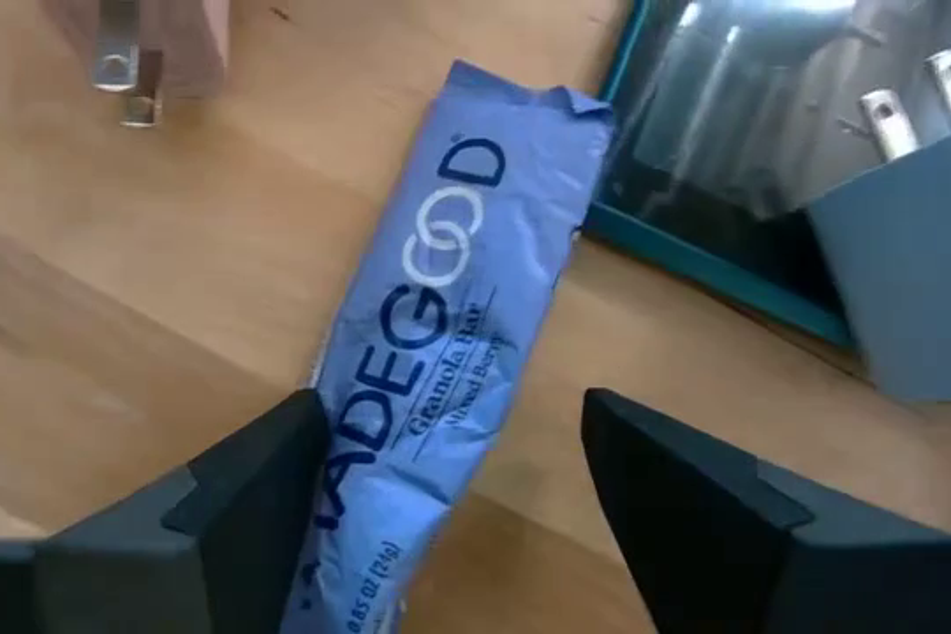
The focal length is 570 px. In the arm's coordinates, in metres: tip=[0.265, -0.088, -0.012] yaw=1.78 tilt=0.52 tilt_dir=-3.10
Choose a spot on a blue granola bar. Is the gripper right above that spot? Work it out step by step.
Blue granola bar: pixel (437, 317)
Spot straight below the gripper: (456, 416)
Gap right in the picture ≈ -0.005 m
Gap up in the picture ≈ 0.016 m
Picture right, in the arm's axes = (cos(yaw), sin(yaw)) = (cos(1.78), sin(1.78)) = (-0.208, 0.978)
Picture up, in the arm's axes = (-sin(yaw), cos(yaw)) = (-0.978, -0.208)
Move = gap right × picture right + gap up × picture up = -0.005 × (-0.208, 0.978) + 0.016 × (-0.978, -0.208) = (-0.015, -0.008) m
Goal = tip + move = (0.265, -0.088) + (-0.015, -0.008) = (0.250, -0.096) m
Distance to move = √((-0.015)² + (-0.008)²) = 0.017 m
Lined up (within 0.02 m)? 0.017 < 0.02, so yes
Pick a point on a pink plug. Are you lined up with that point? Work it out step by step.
Pink plug: pixel (164, 43)
Spot straight below the gripper: (456, 416)
Gap right in the picture ≈ -0.054 m
Gap up in the picture ≈ 0.067 m
Picture right, in the arm's axes = (cos(yaw), sin(yaw)) = (cos(1.78), sin(1.78)) = (-0.208, 0.978)
Picture up, in the arm's axes = (-sin(yaw), cos(yaw)) = (-0.978, -0.208)
Move = gap right × picture right + gap up × picture up = -0.054 × (-0.208, 0.978) + 0.067 × (-0.978, -0.208) = (-0.054, -0.067) m
Goal = tip + move = (0.265, -0.088) + (-0.054, -0.067) = (0.211, -0.155) m
Distance to move = √((-0.054)² + (-0.067)²) = 0.086 m
Lined up (within 0.02 m)? 0.086 ≥ 0.02, so no
